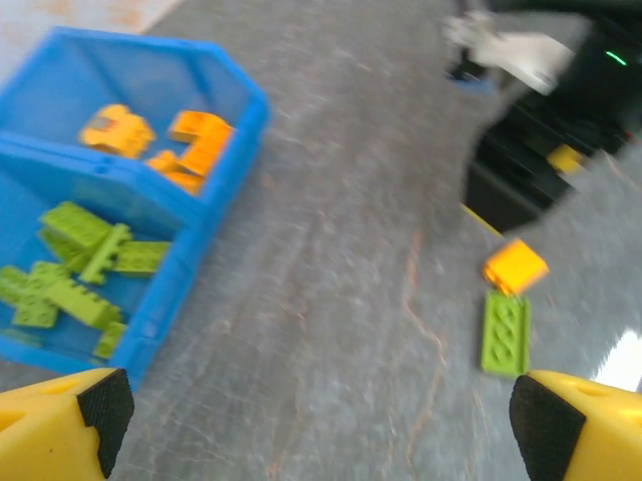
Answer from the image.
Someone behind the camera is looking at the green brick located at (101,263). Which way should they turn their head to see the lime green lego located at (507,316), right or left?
right

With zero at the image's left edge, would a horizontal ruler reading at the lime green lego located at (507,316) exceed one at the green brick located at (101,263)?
yes

